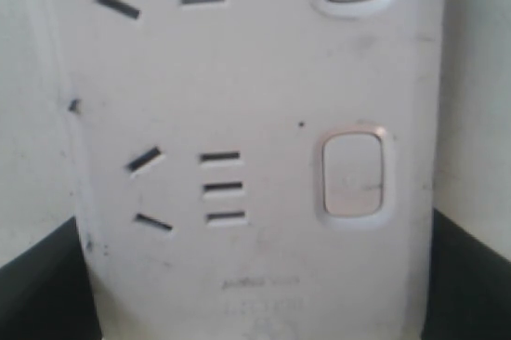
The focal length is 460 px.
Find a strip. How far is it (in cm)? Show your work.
Pixel: (255, 85)
Endpoints: (63, 130), (437, 130)
Size in pixels = 437 - 63 = 374 px
True size ≈ 6.0 cm
Depth = focal length · true size / size in pixels = 460 · 6.0 / 374 = 7.4 cm
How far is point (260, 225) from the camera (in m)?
0.08
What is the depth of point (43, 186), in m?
0.12
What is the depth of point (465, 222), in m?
0.12
